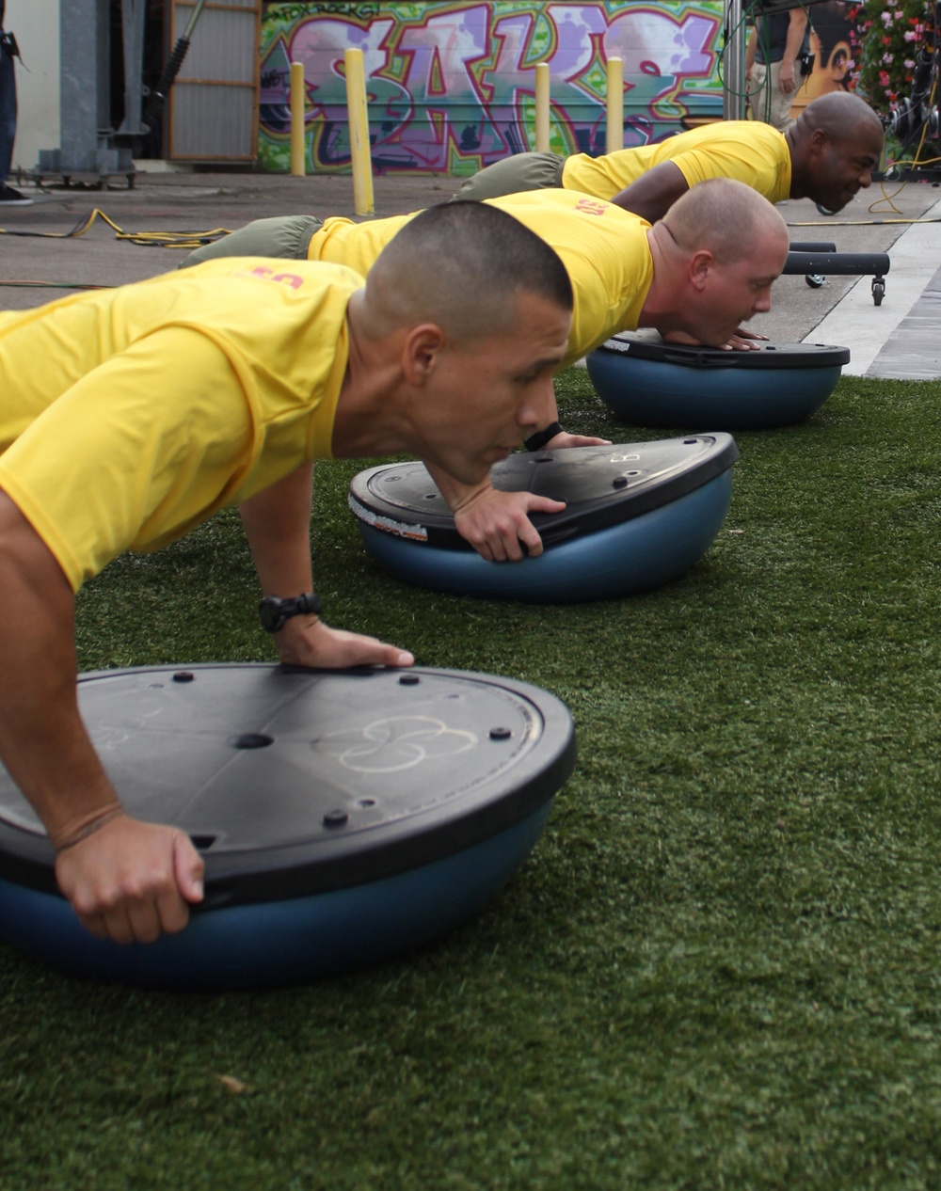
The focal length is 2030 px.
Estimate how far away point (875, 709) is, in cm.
309.0
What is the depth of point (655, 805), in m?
2.84
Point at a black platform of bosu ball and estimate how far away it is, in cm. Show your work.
Pixel: (582, 541)
Edge pixels: (363, 541), (728, 501)
Size in pixels = √((728 - 363)² + (541 - 501)²) = 367 px
Physical size ≈ 64.7 cm
Distance = focal length · physical size / size in pixels = 2030 · 64.7 / 367 = 357.9 cm
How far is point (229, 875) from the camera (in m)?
2.44
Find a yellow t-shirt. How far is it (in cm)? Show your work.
Pixel: (563, 227)
Edge pixels: (317, 231), (653, 269)
Size in pixels = √((653 - 317)² + (269 - 231)²) = 338 px
Physical size ≈ 65.0 cm
Distance = focal length · physical size / size in pixels = 2030 · 65.0 / 338 = 390.4 cm
